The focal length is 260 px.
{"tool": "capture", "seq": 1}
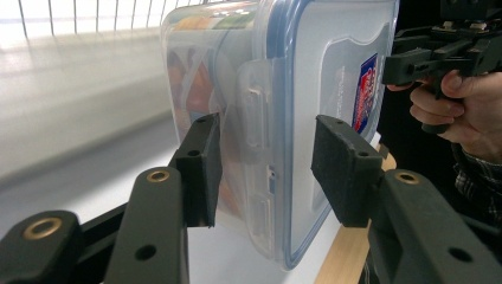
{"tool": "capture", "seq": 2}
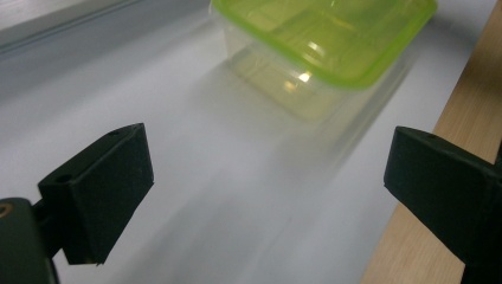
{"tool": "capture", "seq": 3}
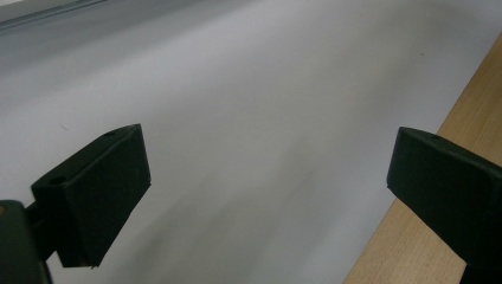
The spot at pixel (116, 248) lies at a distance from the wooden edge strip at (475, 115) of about 10 inches.
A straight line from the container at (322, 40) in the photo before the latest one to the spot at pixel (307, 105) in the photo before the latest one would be 3 inches long.
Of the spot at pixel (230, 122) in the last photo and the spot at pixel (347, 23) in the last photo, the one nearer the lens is the spot at pixel (230, 122) in the last photo.
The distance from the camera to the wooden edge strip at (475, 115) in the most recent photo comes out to 8 inches.
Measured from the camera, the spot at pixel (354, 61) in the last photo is 8 inches away.
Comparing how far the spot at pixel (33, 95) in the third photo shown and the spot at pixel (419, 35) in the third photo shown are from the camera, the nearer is the spot at pixel (33, 95) in the third photo shown.
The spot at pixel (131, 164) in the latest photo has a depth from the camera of 3 inches.
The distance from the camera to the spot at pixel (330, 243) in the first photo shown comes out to 12 inches.
